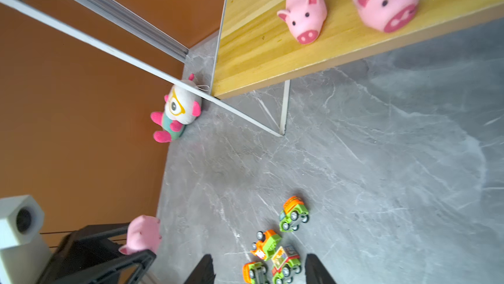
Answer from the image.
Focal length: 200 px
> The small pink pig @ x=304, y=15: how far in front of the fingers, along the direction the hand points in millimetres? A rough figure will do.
approximately 113 mm
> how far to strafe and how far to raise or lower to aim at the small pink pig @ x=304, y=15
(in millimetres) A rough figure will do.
32 mm right / 108 mm up
